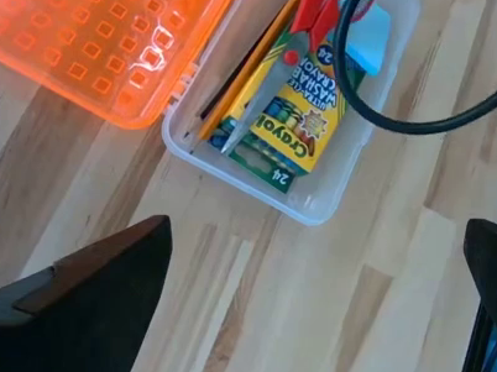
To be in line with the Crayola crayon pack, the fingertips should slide 0.017m to the left.
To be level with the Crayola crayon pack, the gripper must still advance 0.173m.
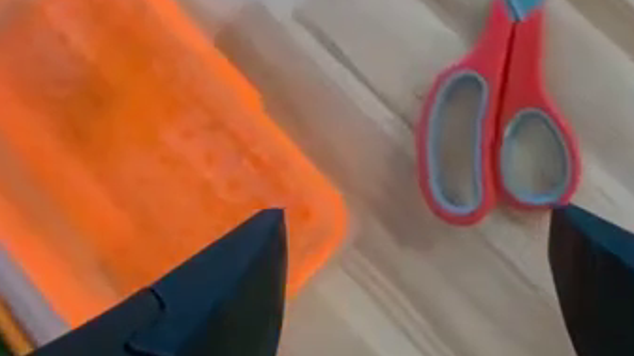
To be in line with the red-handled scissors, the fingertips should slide 0.048m to the right.
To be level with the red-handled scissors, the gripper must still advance 0.170m.
